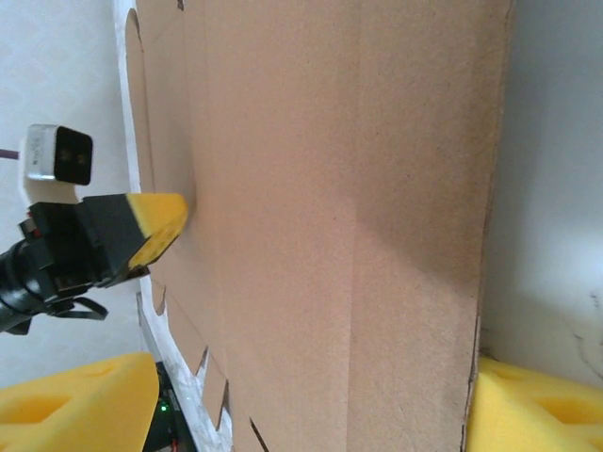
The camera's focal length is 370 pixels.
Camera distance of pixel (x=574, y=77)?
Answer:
approximately 71 millimetres
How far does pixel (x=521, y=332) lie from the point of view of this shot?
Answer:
approximately 86 millimetres
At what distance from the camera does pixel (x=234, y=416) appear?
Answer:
approximately 280 millimetres
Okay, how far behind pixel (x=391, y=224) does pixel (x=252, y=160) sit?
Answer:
approximately 90 millimetres
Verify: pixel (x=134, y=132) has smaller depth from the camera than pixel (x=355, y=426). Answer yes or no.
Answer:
no
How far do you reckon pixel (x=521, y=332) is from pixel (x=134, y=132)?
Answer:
approximately 575 millimetres
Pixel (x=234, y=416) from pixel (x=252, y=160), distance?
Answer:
approximately 200 millimetres
